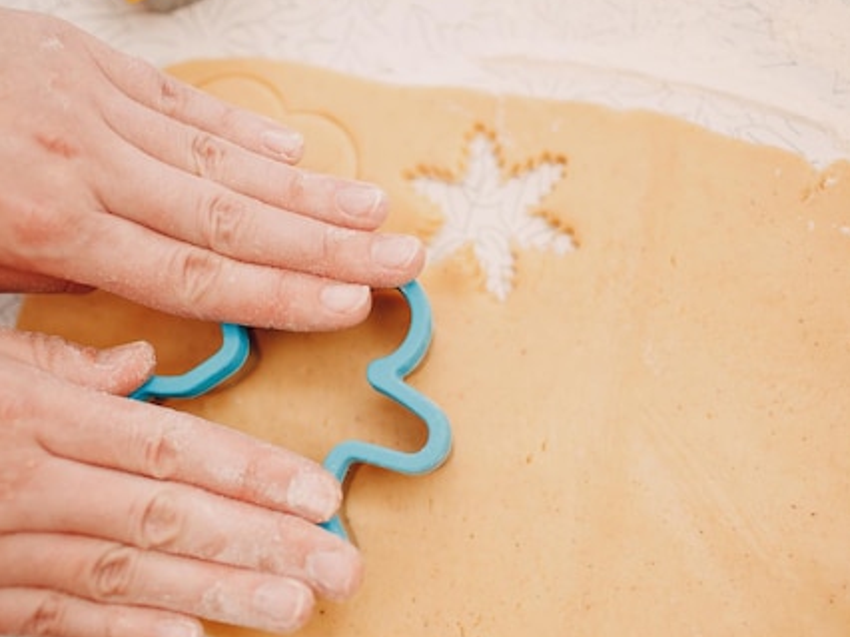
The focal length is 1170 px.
Prompt: To pick up the snowflake imprint in dough, how wide is it across?
Response: about 4.9 centimetres

Prompt: To pick up the blue cookie cutter seen at column 376, row 374, how wide is it across?
Response: about 8.3 centimetres

